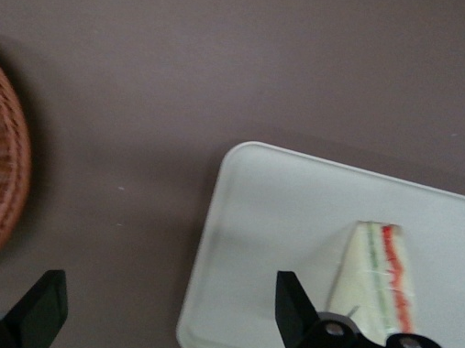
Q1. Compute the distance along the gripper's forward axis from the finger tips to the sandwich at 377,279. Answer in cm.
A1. roughly 16.3 cm

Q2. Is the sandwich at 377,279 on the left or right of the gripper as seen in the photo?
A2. right

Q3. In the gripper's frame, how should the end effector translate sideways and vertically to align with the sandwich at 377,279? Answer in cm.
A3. 18.3 cm right, 9.0 cm down

